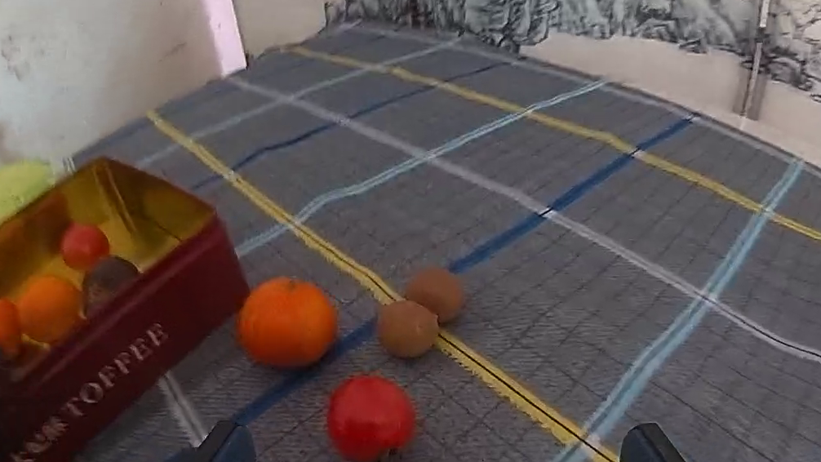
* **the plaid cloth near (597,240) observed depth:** 0.266 metres.
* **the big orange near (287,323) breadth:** 0.043 metres.
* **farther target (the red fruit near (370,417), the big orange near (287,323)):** The big orange.
